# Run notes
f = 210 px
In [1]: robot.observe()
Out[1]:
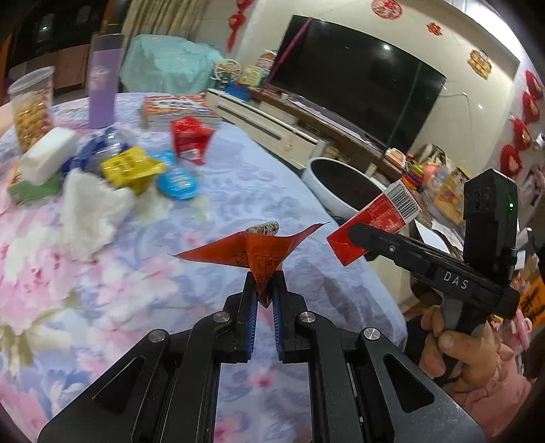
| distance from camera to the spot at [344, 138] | 116 centimetres. |
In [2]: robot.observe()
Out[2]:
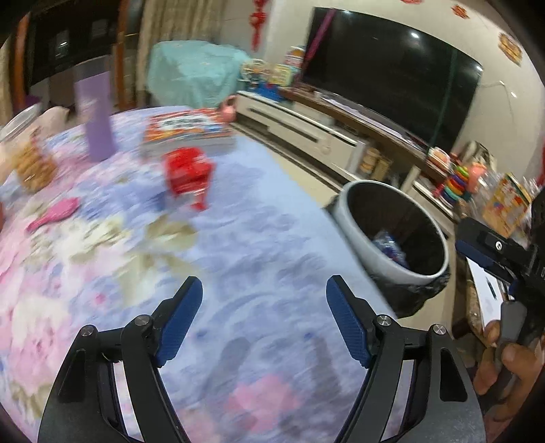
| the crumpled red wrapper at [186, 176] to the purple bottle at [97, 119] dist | 23 centimetres. |
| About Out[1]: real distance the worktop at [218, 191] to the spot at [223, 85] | 185 centimetres. |
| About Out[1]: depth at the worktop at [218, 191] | 26 centimetres. |
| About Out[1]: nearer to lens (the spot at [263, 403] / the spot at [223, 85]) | The spot at [263, 403]. |
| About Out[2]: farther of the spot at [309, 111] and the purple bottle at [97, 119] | The spot at [309, 111]. |
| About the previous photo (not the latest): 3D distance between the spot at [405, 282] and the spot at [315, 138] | 107 centimetres. |
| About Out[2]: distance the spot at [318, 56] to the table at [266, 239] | 151 centimetres. |
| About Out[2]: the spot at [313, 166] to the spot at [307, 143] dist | 16 centimetres. |
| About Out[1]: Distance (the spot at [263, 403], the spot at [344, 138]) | 134 centimetres. |
